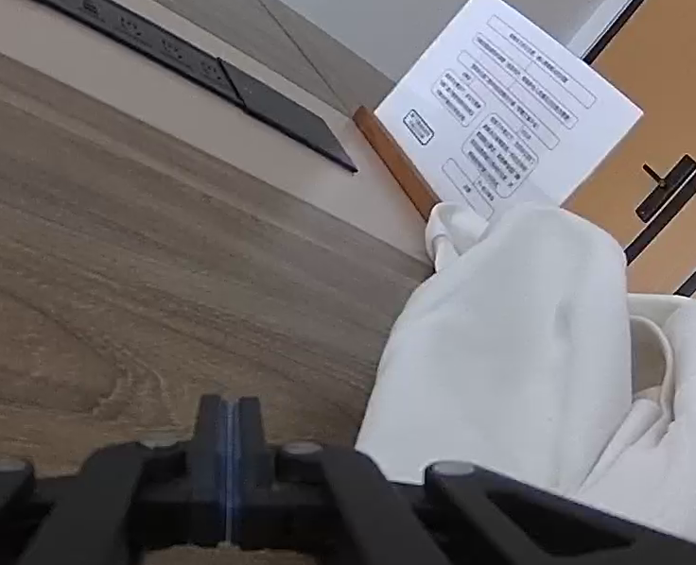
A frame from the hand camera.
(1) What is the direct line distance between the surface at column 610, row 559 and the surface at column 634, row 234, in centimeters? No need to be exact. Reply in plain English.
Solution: The real-world distance between the surface at column 610, row 559 and the surface at column 634, row 234 is approximately 299 centimeters.
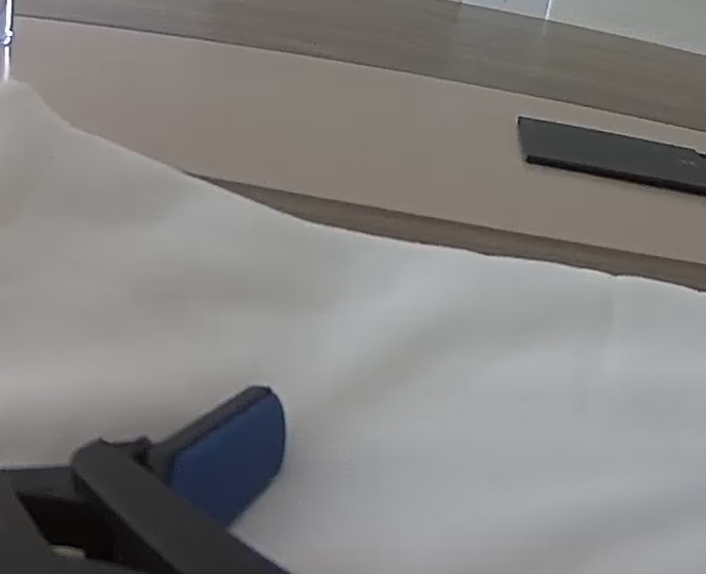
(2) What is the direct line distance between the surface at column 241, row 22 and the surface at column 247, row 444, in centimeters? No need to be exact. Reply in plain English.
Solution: The real-world distance between the surface at column 241, row 22 and the surface at column 247, row 444 is approximately 61 centimeters.
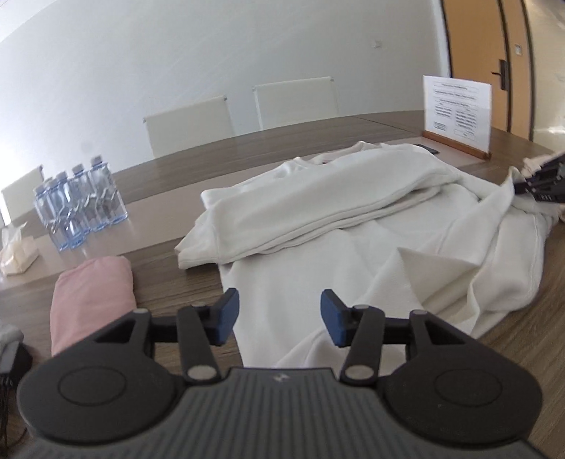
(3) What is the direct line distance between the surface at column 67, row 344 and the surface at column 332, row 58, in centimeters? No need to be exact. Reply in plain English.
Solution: The real-world distance between the surface at column 67, row 344 and the surface at column 332, row 58 is approximately 263 centimeters.
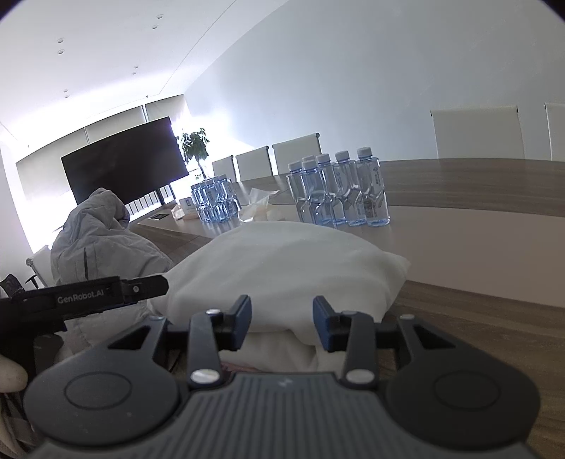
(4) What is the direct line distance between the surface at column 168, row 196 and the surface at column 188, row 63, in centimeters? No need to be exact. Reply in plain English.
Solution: The real-world distance between the surface at column 168, row 196 and the surface at column 188, row 63 is approximately 218 centimeters.
